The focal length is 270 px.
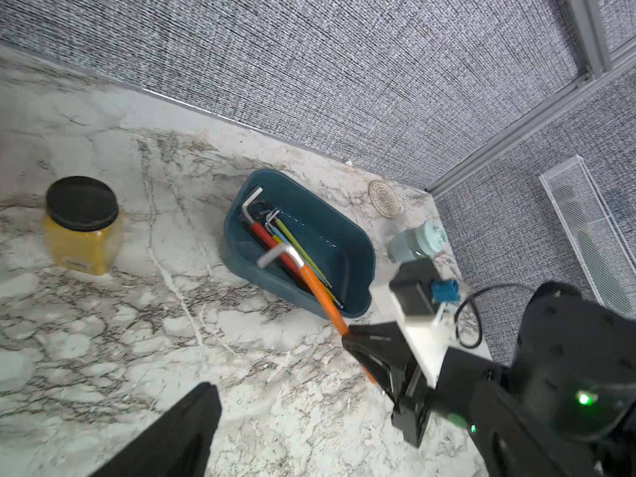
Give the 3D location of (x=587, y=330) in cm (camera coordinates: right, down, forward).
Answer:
(14.2, 4.5, 12.7)

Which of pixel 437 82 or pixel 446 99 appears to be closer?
pixel 437 82

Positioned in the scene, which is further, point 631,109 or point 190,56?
point 631,109

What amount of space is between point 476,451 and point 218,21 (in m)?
0.831

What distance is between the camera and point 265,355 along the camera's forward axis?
360 millimetres

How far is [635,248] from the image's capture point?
19.70 inches

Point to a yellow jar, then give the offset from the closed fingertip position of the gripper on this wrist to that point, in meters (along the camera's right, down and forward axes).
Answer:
[81, 235], offset (-0.199, -0.054, 0.140)

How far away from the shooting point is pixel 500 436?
7.5 cm

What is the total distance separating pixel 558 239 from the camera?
604 millimetres

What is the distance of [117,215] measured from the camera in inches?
9.66

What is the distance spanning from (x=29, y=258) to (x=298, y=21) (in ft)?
1.393

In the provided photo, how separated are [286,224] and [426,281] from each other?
0.314 meters

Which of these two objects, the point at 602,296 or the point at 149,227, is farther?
the point at 602,296

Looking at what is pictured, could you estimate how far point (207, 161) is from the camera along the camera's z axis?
432 mm

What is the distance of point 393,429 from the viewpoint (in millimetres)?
420

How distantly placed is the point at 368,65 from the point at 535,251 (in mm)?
591

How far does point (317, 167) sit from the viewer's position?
57.9cm

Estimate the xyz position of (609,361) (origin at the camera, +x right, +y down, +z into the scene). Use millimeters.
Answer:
(139, 55, 114)
